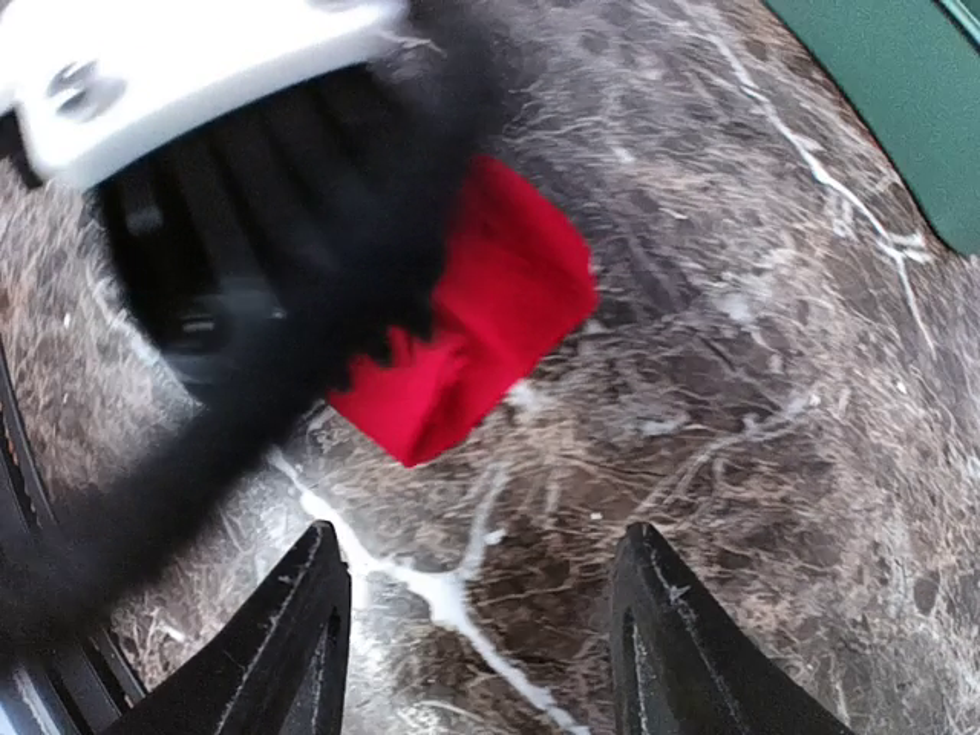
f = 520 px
Is the green divided tray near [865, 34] on the gripper's right or left side?
Options: left | right

right

how far in front of the tool tip is the green divided tray, along the approach
Options: 25 inches | 6 inches | 13 inches

6 inches

